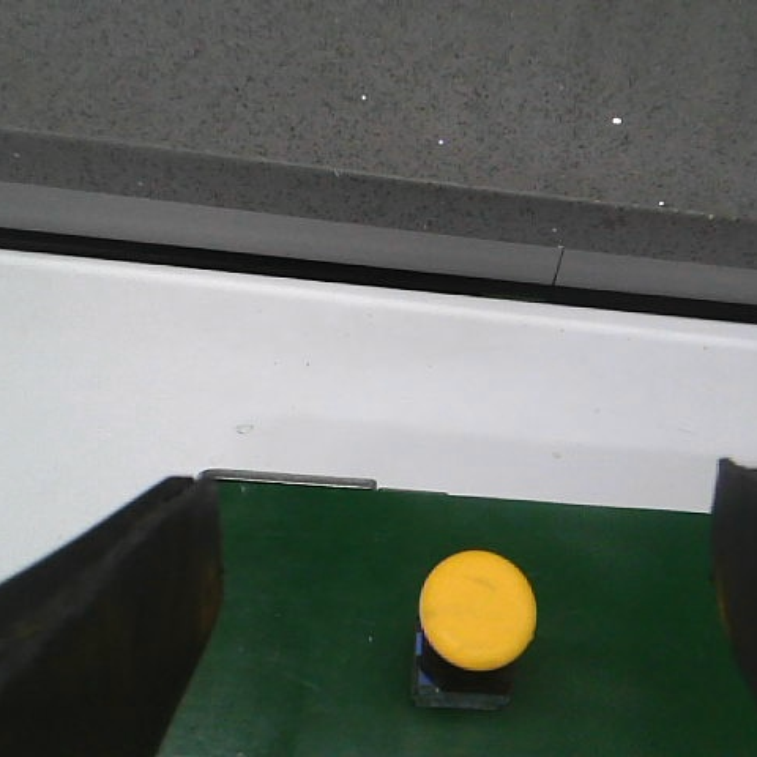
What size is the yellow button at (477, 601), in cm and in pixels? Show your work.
Real span ≈ 3.8 cm
Edges: (477, 551), (477, 671)
Span in pixels = 671 - 551 = 120 px
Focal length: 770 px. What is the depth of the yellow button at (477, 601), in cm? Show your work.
Distance = focal length * real span / span in pixels = 770 * 3.8 / 120 = 24.4 cm
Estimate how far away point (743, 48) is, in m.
0.57
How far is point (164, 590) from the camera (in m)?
0.09
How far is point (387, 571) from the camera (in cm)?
32.7
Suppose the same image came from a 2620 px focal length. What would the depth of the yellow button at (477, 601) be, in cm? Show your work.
Distance = focal length * real span / span in pixels = 2620 * 3.8 / 120 = 83.0 cm
